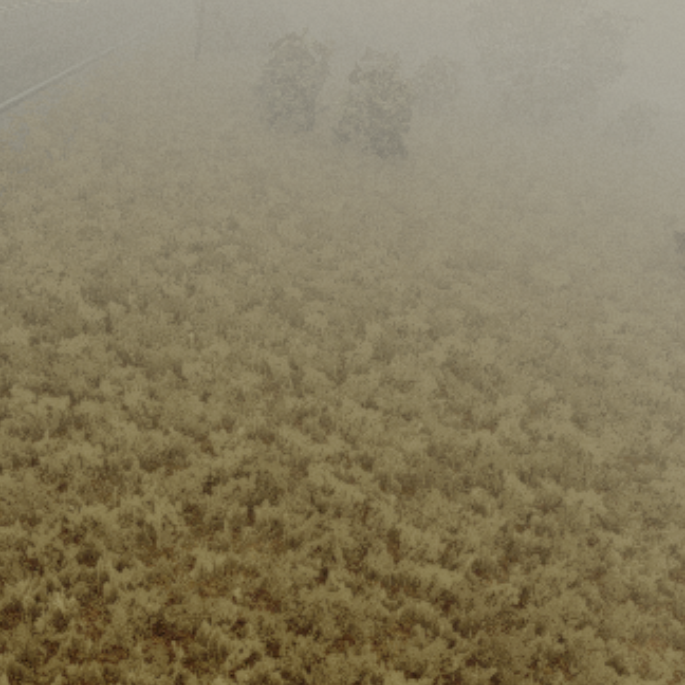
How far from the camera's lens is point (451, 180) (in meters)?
26.7

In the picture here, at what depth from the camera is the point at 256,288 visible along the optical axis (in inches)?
588

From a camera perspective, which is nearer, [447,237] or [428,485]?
[428,485]

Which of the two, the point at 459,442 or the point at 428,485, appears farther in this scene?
the point at 459,442

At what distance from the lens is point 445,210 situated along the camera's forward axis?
23.1 m

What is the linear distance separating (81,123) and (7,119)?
100 inches

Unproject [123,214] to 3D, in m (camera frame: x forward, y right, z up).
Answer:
(17.75, -5.84, 3.34)

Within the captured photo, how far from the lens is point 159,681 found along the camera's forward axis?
6392mm

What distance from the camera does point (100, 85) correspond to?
95.6 ft

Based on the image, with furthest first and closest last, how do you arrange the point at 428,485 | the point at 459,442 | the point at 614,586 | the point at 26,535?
the point at 459,442 → the point at 428,485 → the point at 614,586 → the point at 26,535

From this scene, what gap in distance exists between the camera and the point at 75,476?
8.74 metres

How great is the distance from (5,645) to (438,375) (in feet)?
29.7

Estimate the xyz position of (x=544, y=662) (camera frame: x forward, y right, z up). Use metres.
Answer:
(7.89, 2.33, -3.76)

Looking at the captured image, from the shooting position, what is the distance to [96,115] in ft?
83.3

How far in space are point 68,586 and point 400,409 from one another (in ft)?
21.0

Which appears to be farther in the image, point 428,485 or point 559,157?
point 559,157

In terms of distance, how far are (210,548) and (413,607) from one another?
2686 millimetres

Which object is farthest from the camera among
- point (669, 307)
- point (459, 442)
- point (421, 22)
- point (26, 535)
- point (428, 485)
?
point (421, 22)

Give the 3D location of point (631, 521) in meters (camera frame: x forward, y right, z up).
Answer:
(10.55, 4.27, -2.73)

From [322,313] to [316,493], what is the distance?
6131 millimetres

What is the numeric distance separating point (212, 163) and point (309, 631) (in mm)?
18670

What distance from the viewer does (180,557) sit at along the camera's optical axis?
26.4ft

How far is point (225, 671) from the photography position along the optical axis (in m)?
6.83
